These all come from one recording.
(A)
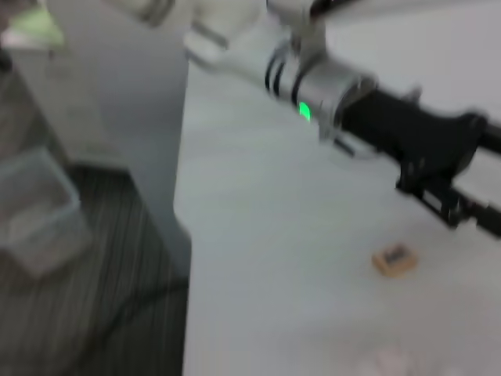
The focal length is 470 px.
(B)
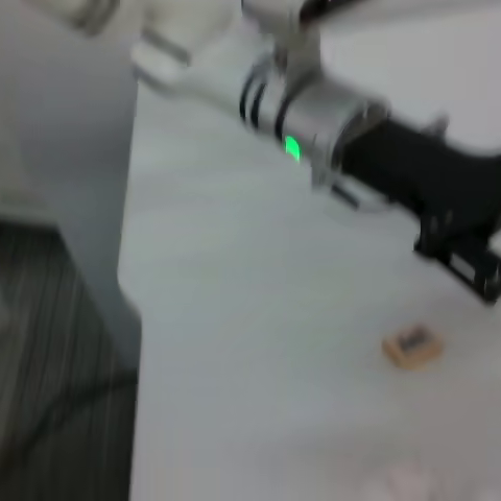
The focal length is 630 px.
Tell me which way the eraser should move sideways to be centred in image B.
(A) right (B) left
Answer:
B
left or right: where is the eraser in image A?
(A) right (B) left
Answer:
A
